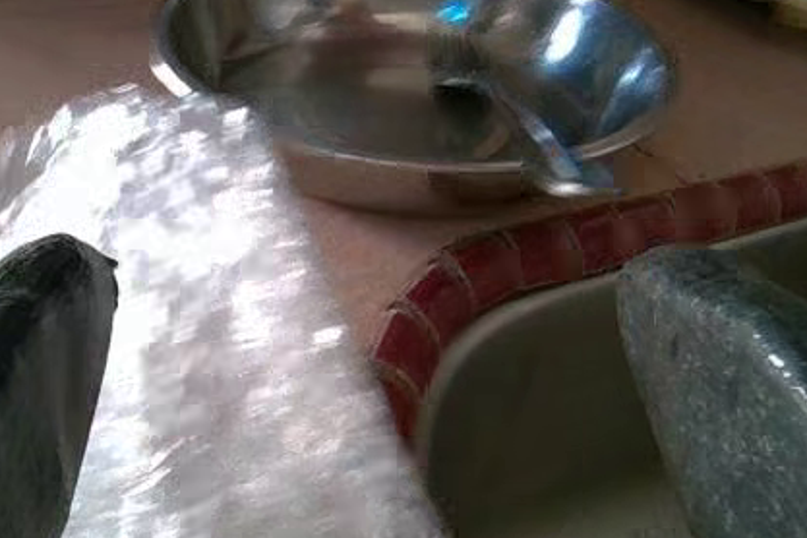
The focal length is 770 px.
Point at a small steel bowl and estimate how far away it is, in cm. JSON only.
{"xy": [316, 35], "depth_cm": 29.7}
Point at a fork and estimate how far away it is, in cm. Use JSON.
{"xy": [552, 167], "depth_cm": 19.7}
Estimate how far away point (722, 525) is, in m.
0.075
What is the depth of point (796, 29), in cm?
34.0
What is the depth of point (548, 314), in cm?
21.7
